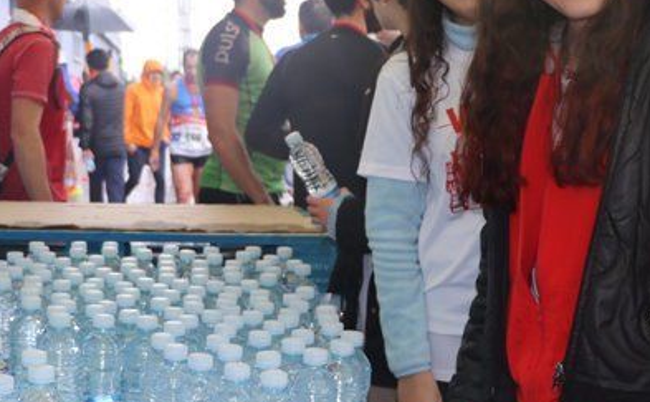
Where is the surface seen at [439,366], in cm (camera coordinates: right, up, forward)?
(25, -37, 222)

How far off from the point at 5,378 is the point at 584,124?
1.04m

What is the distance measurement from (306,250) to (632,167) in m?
1.95

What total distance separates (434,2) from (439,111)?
0.93 feet

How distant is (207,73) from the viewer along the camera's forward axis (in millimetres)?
4488

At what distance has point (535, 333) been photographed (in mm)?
1762

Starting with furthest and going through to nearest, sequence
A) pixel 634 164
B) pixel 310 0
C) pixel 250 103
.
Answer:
pixel 310 0
pixel 250 103
pixel 634 164

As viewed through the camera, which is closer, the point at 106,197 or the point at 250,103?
the point at 250,103

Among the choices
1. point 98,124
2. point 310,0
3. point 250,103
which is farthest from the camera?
point 98,124

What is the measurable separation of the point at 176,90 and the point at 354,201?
8446 mm

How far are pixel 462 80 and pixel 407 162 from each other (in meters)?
0.23

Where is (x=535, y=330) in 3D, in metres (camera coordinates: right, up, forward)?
(0.37, -0.23, 1.76)

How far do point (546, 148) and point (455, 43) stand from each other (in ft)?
1.92

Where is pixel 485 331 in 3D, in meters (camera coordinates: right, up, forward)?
(0.31, -0.26, 1.95)

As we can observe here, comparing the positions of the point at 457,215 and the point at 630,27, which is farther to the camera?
the point at 457,215

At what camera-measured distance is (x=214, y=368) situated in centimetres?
180

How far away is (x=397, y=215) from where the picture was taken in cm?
223

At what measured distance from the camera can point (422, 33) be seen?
229 cm

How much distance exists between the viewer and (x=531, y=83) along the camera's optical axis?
1.88 meters

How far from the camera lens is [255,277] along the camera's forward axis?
282cm

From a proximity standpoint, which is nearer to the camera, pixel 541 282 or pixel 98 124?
pixel 541 282

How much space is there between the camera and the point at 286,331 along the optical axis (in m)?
2.11

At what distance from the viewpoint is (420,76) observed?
7.32 ft
